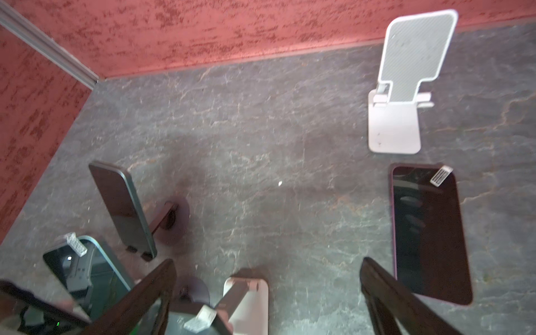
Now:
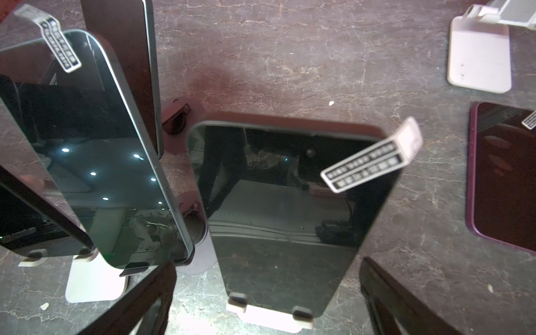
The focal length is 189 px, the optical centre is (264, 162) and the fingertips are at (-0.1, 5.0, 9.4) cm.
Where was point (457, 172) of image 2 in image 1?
[384, 232]
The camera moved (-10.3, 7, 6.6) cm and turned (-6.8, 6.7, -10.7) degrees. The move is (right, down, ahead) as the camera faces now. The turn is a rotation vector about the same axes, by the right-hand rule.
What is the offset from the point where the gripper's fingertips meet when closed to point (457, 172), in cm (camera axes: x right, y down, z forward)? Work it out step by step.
In image 1: (384, 232)
Lens distortion: small
Without the rotation = (384, 232) rotated by (6.8, -6.7, 10.7) degrees = (340, 221)
Shift in x = 340 − 457 = -117 px
Pixels from centre = 340 − 264 = 76 px
Depth = (focal length × move right − pixels from centre × move ahead) / shift = (189 × (-10.3) − 76 × 6.6) / (-117) = (-1946.7 − 501.6) / (-117) = -2448.3 / (-117) = 20.9 cm
Right of the camera = (x − centre x) × depth / focal length = (457 − 264) × 20.9 / 189 = 21.3 cm
Down from the camera = (y − centre y) × depth / focal length = (172 − 162) × 20.9 / 189 = 1.1 cm
Offset = (right, down, depth) − fingertips = (21.3, 1.1, 20.9) − (-0.1, 5.0, 9.4) = (21.4, -3.9, 11.5) cm
Would the fingertips close on that exact spot? no
